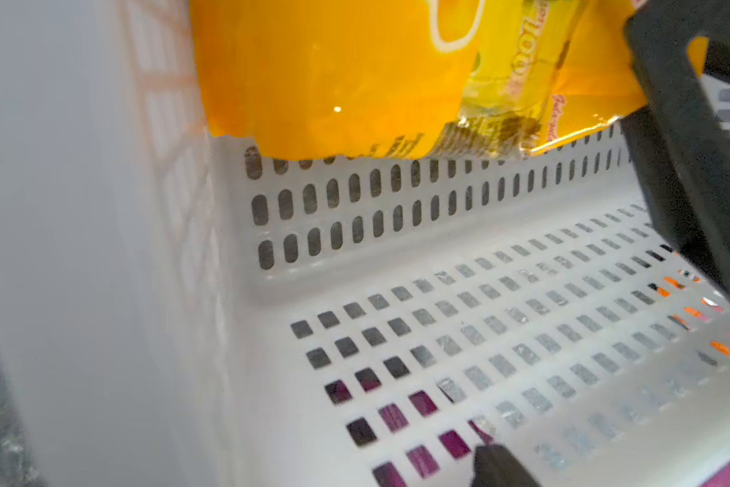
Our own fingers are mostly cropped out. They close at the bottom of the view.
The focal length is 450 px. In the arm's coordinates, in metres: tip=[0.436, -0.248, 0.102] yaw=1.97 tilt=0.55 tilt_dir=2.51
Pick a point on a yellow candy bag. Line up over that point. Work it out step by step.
Yellow candy bag: pixel (384, 36)
Spot straight below the gripper: (227, 322)
Offset right in the picture ≈ 0.020 m
Offset up in the picture ≈ 0.085 m
Picture right, in the arm's axes = (cos(yaw), sin(yaw)) = (cos(1.97), sin(1.97)) = (-0.389, 0.921)
Picture up, in the arm's axes = (-sin(yaw), cos(yaw)) = (-0.921, -0.389)
Move = offset right × picture right + offset up × picture up = 0.020 × (-0.389, 0.921) + 0.085 × (-0.921, -0.389) = (-0.086, -0.015) m
New position = tip + move = (0.436, -0.248) + (-0.086, -0.015) = (0.350, -0.263) m
Length of the move = √((-0.086)² + (-0.015)²) = 0.087 m
Lined up before moving (within 0.02 m)? 0.087 ≥ 0.02, so no
